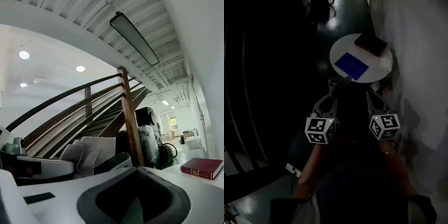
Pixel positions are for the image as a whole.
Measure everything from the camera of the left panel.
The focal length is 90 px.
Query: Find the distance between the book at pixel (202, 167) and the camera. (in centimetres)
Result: About 29.4 cm from the camera.
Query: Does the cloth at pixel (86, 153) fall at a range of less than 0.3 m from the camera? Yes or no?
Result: yes
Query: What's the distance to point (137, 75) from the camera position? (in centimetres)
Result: Maybe 228.0 cm.
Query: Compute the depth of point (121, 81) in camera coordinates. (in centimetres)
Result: It's 183.6 cm away.
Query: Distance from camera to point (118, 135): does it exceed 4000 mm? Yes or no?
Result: no
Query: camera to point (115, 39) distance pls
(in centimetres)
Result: 150.5 cm, roughly.
